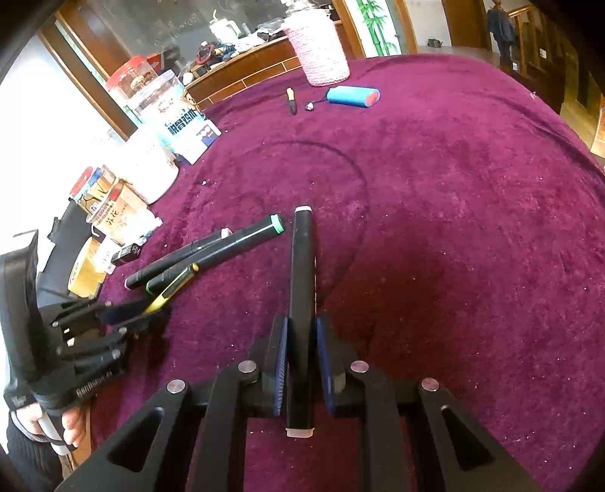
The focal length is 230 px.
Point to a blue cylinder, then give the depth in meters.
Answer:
[351,96], 0.234 meters

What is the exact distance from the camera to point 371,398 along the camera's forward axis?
63mm

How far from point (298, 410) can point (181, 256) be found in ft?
0.529

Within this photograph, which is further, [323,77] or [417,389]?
[323,77]

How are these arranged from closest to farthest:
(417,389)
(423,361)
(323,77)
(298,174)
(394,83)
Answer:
1. (417,389)
2. (423,361)
3. (298,174)
4. (394,83)
5. (323,77)

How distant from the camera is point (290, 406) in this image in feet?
0.316

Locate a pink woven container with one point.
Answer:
(321, 49)

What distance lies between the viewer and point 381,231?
0.479ft

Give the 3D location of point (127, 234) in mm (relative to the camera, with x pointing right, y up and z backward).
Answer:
(-256, 39, -277)

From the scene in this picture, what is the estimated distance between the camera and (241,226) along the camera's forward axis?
0.655ft

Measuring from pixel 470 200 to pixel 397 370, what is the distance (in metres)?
0.126

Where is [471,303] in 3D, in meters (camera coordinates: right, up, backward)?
(0.096, -0.024, -0.101)

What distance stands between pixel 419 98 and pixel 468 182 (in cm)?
16.3

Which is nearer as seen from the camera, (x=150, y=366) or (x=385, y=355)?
(x=385, y=355)

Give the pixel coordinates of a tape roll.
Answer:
(85, 273)

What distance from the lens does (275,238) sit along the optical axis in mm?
175

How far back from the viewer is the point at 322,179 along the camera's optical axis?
192mm

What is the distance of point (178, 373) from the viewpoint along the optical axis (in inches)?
5.89

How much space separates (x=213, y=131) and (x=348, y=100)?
0.227 metres

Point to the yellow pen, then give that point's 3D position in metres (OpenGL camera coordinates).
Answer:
(172, 289), at (-0.108, -0.025, -0.177)

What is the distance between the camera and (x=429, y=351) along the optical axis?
100 mm
